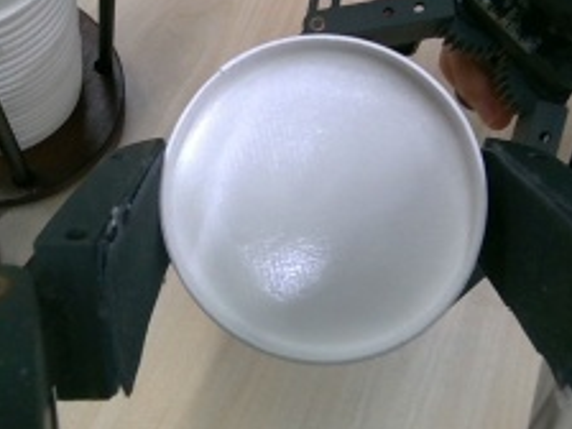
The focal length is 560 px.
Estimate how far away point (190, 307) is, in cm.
24.9
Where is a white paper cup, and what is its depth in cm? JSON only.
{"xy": [325, 174], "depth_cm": 8.8}
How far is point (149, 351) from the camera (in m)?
0.24
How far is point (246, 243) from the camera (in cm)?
8.6
